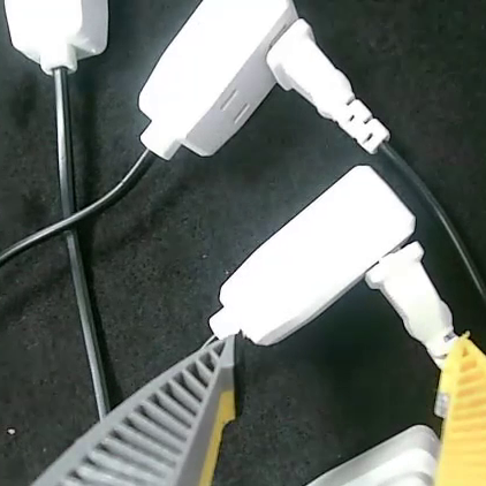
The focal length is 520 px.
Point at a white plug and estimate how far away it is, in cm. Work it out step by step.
Location: (53, 22)
Edge pixels: (10, 37), (106, 37)
Span in the image = 106 − 10 = 96 px
Physical span ≈ 3.0 cm
Distance from the camera = focal length × physical span / span in the image = 520 × 3.0 / 96 = 16.2 cm
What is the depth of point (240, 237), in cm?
15.7
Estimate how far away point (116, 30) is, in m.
0.174
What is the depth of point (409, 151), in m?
0.147
